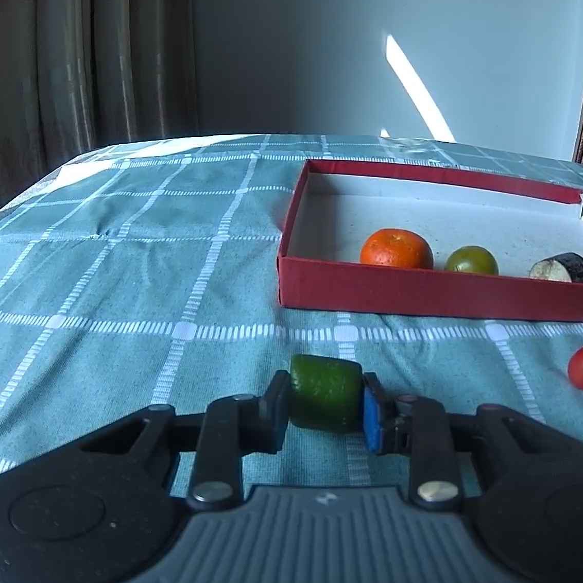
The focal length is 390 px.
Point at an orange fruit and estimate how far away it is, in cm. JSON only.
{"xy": [393, 246], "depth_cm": 21.9}
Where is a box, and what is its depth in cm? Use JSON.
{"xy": [527, 221], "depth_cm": 34.4}
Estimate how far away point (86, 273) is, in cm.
24.0
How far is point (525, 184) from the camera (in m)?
0.353
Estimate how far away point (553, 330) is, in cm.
21.3
